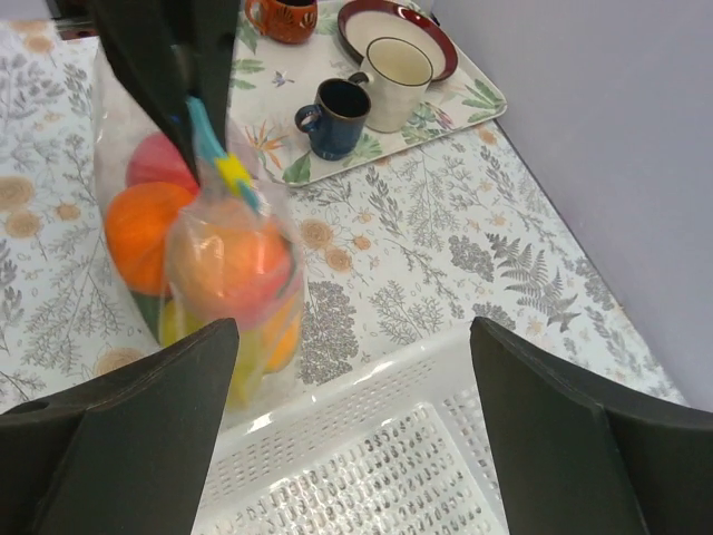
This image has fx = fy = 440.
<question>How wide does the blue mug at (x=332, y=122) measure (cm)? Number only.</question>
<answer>8.9</answer>
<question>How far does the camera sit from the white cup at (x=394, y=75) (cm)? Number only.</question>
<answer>56.1</answer>
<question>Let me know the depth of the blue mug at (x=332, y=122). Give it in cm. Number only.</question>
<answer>49.1</answer>
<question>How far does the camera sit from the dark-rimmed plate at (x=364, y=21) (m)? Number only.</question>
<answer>0.705</answer>
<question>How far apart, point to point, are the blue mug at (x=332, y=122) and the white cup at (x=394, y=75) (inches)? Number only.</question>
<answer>5.3</answer>
